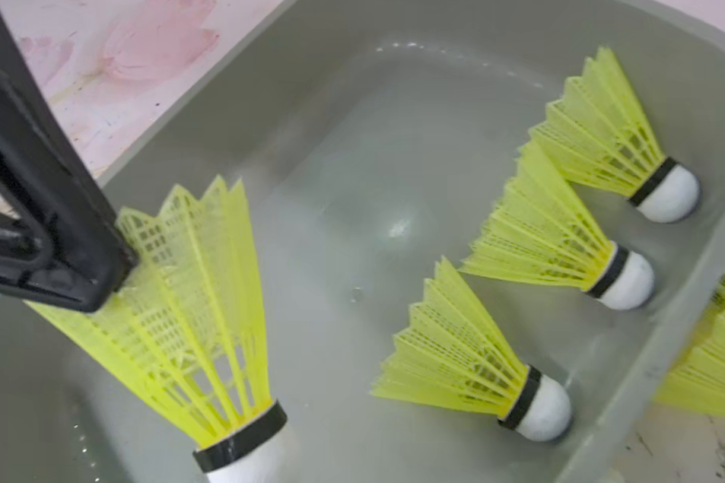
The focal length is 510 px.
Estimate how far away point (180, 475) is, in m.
0.26
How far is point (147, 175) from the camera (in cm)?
28.5
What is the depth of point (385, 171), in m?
0.31
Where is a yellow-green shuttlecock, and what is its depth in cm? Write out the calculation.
Position in the image: (596, 133)
Edges: (565, 83), (656, 221)
Apparent span = √((656 − 565)² + (221 − 83)²) = 165 px
Physical span ≈ 7.5 cm
Depth = focal length × physical span / apparent span = 510 × 7.5 / 165 = 23.2 cm
